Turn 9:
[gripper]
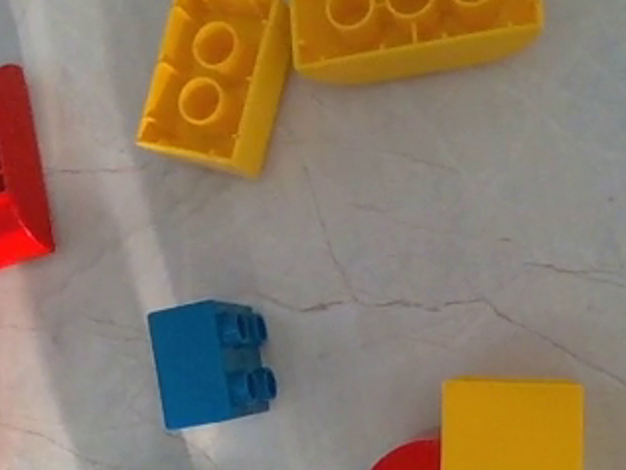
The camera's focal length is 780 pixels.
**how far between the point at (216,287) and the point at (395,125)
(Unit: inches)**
about 2.8 in

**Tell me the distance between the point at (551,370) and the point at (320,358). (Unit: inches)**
about 2.5 in

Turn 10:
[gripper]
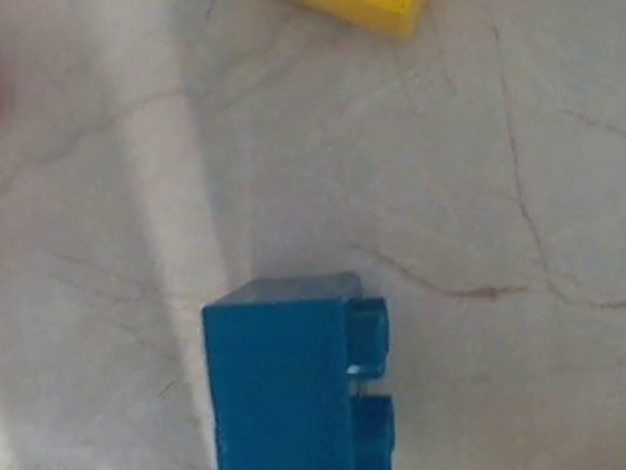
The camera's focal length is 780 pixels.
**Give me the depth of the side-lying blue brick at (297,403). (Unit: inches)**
about 4.0 in

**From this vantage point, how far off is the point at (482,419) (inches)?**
about 5.1 in

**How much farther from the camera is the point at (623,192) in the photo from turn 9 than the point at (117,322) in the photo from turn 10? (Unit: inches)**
2.8 in

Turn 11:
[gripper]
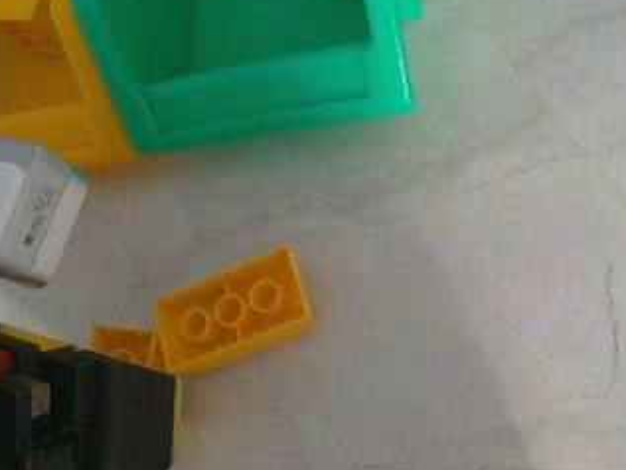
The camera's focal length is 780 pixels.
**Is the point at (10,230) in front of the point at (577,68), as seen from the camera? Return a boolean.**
true

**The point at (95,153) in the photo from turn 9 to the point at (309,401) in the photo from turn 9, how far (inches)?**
about 4.2 in

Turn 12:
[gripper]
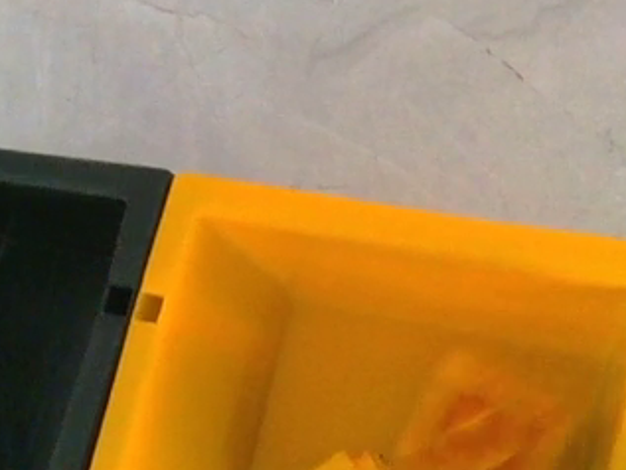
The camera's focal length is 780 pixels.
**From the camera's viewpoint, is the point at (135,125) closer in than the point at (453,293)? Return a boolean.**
false

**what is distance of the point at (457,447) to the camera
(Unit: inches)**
about 8.6 in

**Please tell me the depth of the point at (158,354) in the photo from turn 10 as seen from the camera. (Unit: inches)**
about 5.4 in

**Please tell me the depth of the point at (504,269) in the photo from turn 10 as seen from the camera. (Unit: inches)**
about 5.0 in

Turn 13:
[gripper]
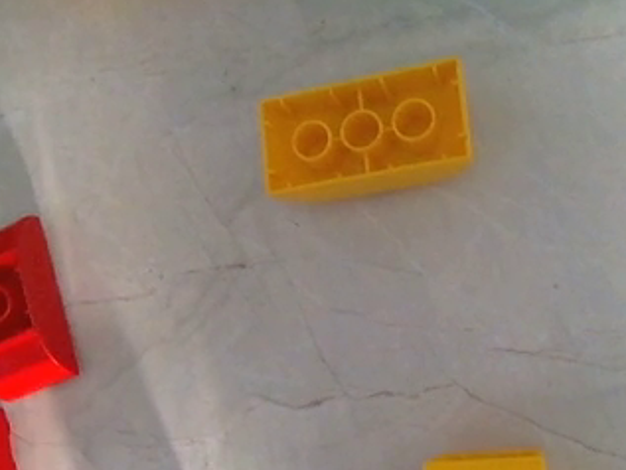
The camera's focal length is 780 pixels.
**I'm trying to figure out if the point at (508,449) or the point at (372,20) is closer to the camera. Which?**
the point at (508,449)

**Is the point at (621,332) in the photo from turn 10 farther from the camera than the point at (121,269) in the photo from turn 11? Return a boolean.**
false

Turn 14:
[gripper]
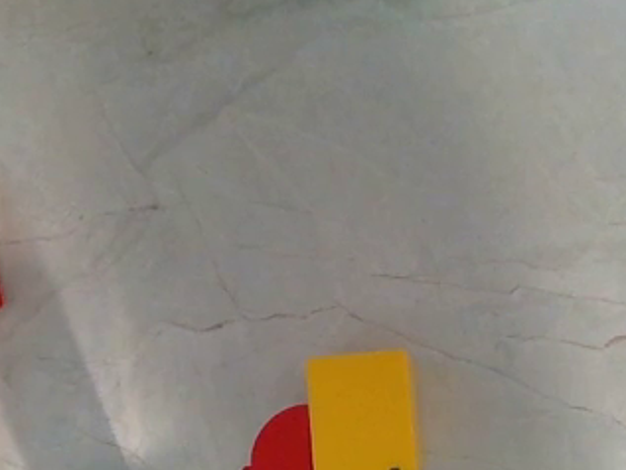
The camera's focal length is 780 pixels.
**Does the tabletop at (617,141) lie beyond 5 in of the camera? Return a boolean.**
true

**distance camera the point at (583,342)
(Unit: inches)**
about 10.1 in

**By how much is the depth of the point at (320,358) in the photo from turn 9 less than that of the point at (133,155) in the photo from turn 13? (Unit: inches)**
2.7 in

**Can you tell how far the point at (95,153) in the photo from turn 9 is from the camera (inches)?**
about 10.0 in

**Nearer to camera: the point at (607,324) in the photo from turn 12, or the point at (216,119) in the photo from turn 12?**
the point at (607,324) in the photo from turn 12

